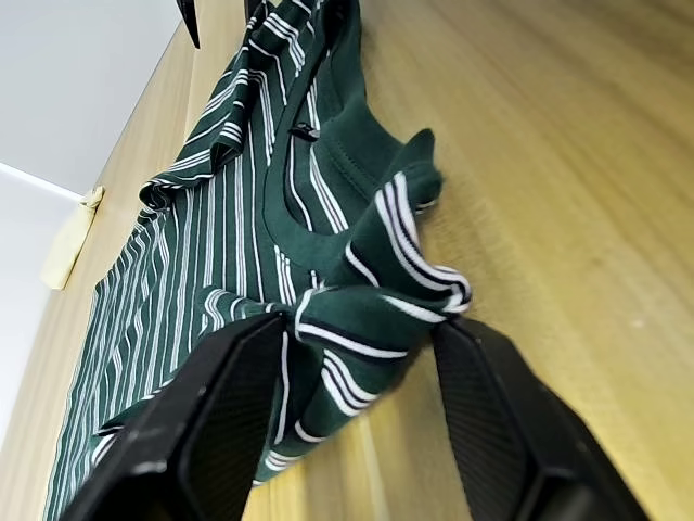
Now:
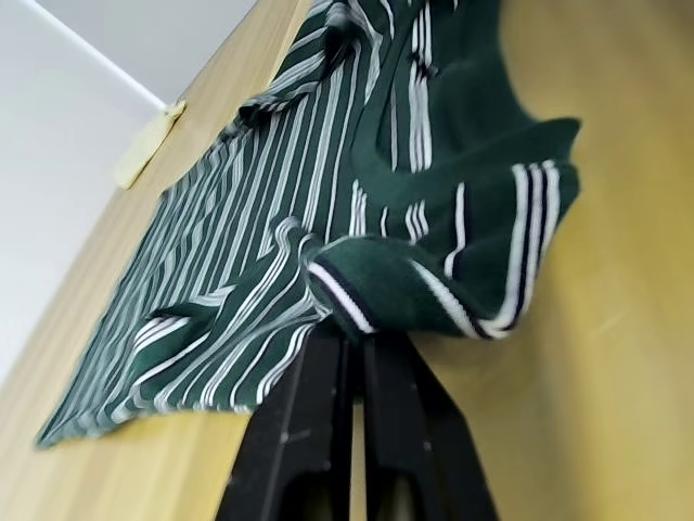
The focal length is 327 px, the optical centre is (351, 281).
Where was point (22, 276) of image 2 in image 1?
out of view
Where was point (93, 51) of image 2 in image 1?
out of view
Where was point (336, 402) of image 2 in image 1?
on the gripper
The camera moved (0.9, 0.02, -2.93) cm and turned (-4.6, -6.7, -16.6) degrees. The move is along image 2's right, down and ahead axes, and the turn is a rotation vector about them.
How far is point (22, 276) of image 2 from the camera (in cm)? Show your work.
In image 1: out of view, so can't triangulate
Estimated depth ≈ 61.0 cm
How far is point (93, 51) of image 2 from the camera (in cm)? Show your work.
In image 1: out of view, so can't triangulate
Estimated depth ≈ 77.1 cm
